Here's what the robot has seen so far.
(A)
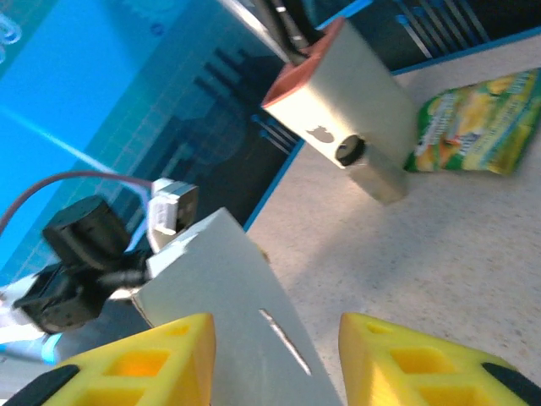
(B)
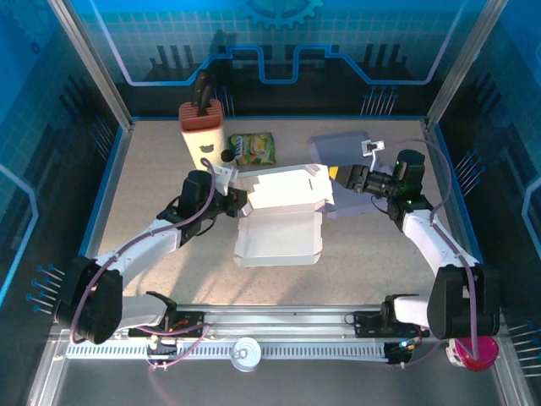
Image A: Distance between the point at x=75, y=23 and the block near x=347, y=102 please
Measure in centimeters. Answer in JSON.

{"estimate_cm": 61.4}

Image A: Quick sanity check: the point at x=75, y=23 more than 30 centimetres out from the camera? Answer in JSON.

{"estimate": true}

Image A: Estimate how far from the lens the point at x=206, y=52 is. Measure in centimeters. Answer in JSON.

{"estimate_cm": 78.2}

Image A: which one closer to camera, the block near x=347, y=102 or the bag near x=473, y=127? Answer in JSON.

{"estimate": "bag"}

